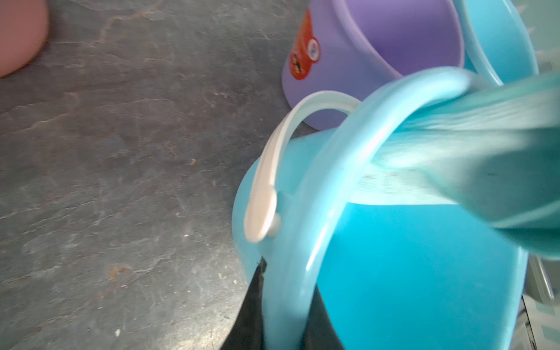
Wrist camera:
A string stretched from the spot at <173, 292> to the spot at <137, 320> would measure 0.04 m.
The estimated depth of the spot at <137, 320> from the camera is 0.22 m.
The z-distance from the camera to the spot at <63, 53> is 0.23 m.
